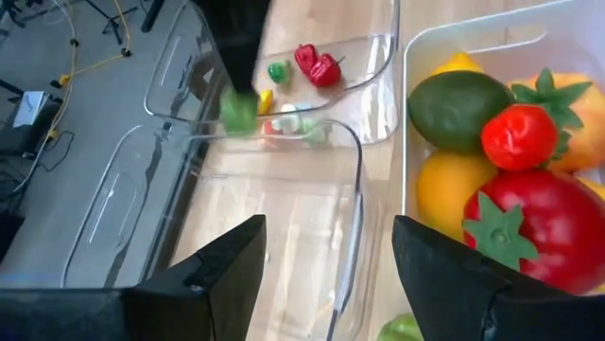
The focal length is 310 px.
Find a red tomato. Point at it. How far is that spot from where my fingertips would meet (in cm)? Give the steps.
Where the fingertips would meet: pixel (333, 227), depth ≈ 11.0 cm
Red tomato: pixel (520, 134), depth ≈ 15.1 cm
Ahead = object depth - fingertip depth = 15.1 - 11.0 = 4.1 cm
Right of the fingertips ≈ 9.7 cm
Down from the fingertips ≈ -3.9 cm
Distance = √(ahead² + right² + down²) = √(4.1² + 9.7² + (-3.9)²) = 11.2 cm
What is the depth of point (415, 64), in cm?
25.0
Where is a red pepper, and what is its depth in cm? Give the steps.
Location: (305, 53)
Edge pixels: (299, 67), (312, 45)
Span in pixels = √((312 - 299)² + (67 - 45)²) = 26 px
Actual span ≈ 2.9 cm
Depth = focal length · actual span / span in pixels = 310 · 2.9 / 26 = 34.6 cm
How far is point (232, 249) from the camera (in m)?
0.077
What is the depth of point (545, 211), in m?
0.146
